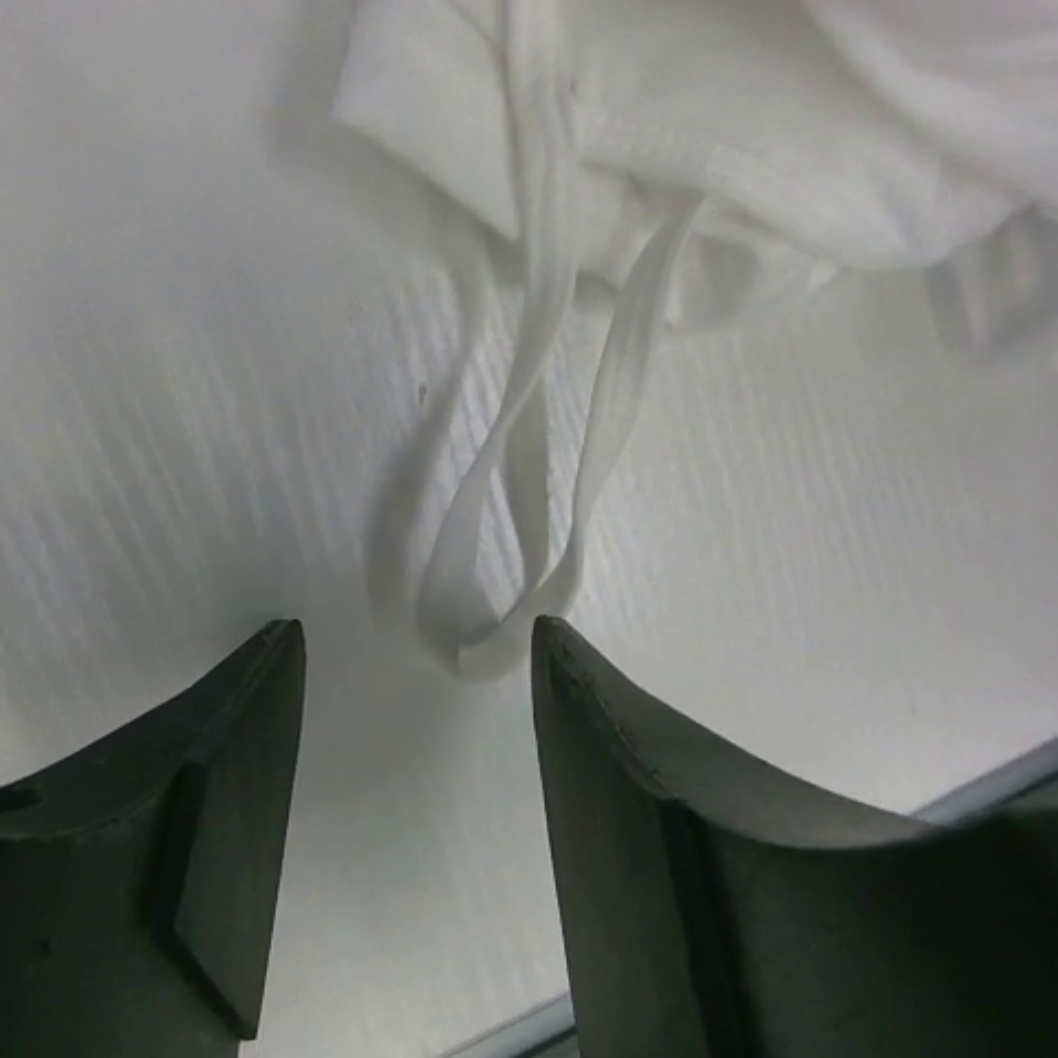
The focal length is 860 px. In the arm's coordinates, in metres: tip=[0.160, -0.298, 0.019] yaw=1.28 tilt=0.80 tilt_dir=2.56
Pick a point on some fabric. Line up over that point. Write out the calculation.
Fabric: pixel (721, 142)
Spot straight below the gripper: (401, 631)
Offset right in the image ≈ 0.048 m
Offset up in the image ≈ 0.082 m
Image right, in the arm's axes = (cos(yaw), sin(yaw)) = (cos(1.28), sin(1.28)) = (0.287, 0.958)
Image up, in the arm's axes = (-sin(yaw), cos(yaw)) = (-0.958, 0.287)
Move = offset right * image right + offset up * image up = 0.048 * (0.287, 0.958) + 0.082 * (-0.958, 0.287) = (-0.065, 0.070) m
Goal = tip + move = (0.160, -0.298) + (-0.065, 0.070) = (0.095, -0.228) m
Distance to move = sqrt((-0.065)^2 + 0.070^2) = 0.096 m
Lined up before the move (within 0.02 m)? 0.096 >= 0.02, so no
